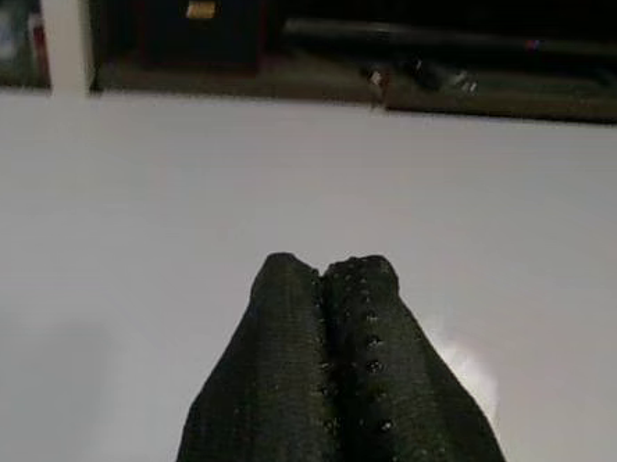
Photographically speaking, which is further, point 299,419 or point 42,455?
point 42,455

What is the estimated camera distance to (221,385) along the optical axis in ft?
0.217

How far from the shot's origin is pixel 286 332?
0.236ft

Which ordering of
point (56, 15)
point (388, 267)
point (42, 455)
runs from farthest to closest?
point (56, 15)
point (42, 455)
point (388, 267)

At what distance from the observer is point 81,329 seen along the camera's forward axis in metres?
0.263

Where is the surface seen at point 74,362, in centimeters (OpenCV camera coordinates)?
(-10.4, 5.9, 24.4)

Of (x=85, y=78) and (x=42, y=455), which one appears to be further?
(x=85, y=78)

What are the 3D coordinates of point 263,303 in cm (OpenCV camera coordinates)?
(-0.7, 1.0, 8.0)

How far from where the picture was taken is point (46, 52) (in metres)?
0.921

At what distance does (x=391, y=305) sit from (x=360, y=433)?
0.80 inches

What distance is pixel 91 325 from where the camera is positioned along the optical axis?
0.266 meters

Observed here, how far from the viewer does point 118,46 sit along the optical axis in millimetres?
1014

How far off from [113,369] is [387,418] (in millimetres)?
208

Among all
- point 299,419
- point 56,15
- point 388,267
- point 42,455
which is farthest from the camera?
point 56,15

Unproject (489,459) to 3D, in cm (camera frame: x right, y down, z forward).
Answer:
(1.9, 2.4, 6.1)

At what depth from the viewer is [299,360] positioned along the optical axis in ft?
0.221

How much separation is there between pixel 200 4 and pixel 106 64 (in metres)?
0.201

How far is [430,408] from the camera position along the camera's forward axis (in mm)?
63

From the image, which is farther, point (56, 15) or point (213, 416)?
point (56, 15)

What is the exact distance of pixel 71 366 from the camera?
24.2 centimetres

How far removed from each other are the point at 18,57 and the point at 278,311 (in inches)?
41.27

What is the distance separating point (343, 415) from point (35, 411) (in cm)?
19.6
